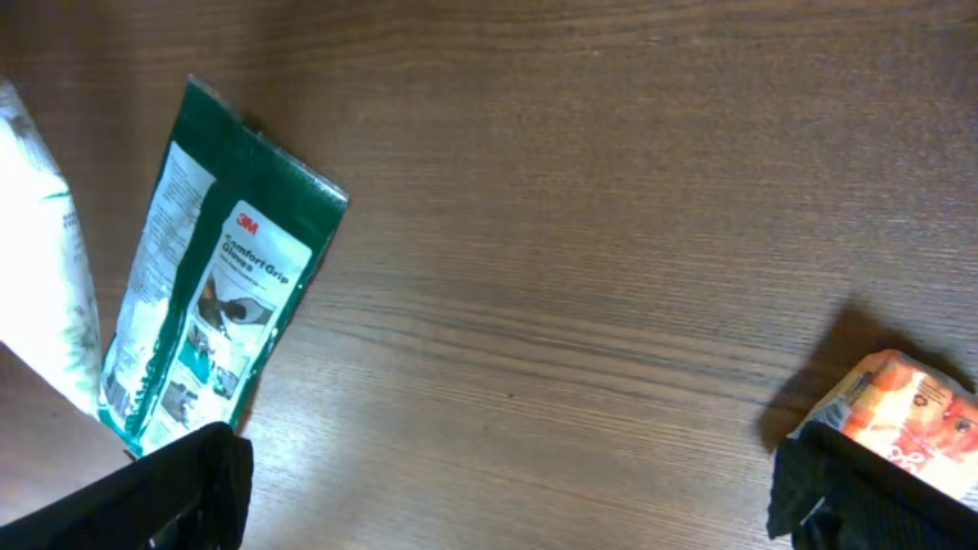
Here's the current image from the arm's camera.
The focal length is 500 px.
Looking down from my wrist, is the green packet located at <246, 211> off to my left? Return a boolean.
true

What forward advance puts the fingertips level with the green packet located at <246, 211>, in millimeters? No need to be exact.
231 mm

How far am I from the orange packet located at <902, 410>, measured at the fingertips, in millimeters? No need to be exact.
194 mm

